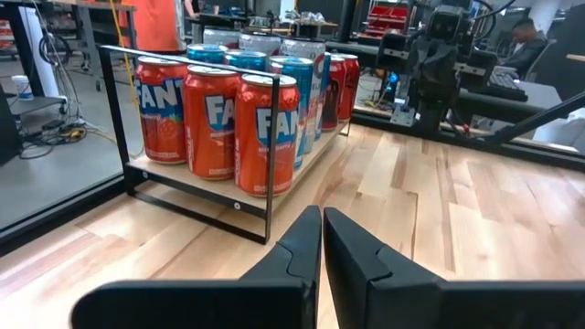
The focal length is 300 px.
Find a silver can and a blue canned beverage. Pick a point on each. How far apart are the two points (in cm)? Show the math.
Silver can: pixel (222, 37), depth: about 39.4 cm
Blue canned beverage: pixel (204, 53), depth: about 35.3 cm
Difference in the image plane: about 4.0 cm
Depth difference = 39.4 - 35.3 = 4.1 cm
Straight-line distance = sqrt(difference in the image plane^2 + depth difference^2) = sqrt(4.0^2 + 4.1^2) = 5.7 cm
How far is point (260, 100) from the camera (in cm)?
27.0
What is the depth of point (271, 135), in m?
0.270
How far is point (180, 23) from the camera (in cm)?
479.7
